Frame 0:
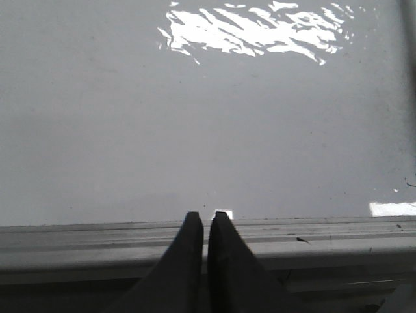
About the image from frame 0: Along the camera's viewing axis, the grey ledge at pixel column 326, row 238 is 0.19 m out.
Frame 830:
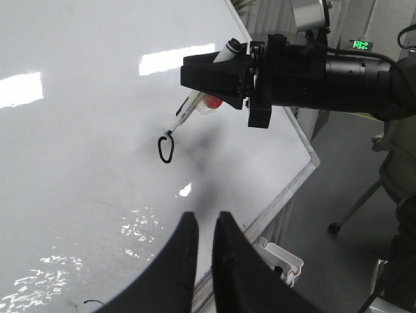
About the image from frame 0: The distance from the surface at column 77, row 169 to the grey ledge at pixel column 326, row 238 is 0.15 m.
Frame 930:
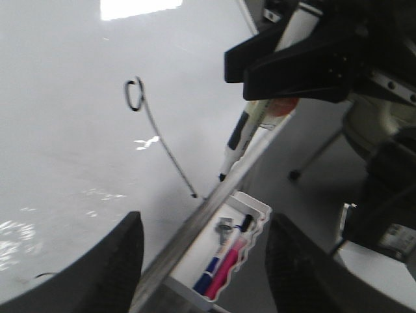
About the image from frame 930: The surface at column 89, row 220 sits 0.26 m from the camera.
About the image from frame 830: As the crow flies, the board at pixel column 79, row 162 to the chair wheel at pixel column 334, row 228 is 1.76 m.
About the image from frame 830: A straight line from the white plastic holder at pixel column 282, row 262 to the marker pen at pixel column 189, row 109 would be 0.37 m long.
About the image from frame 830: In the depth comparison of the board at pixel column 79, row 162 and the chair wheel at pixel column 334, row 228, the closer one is the board.
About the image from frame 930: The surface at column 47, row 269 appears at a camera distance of 0.23 m.
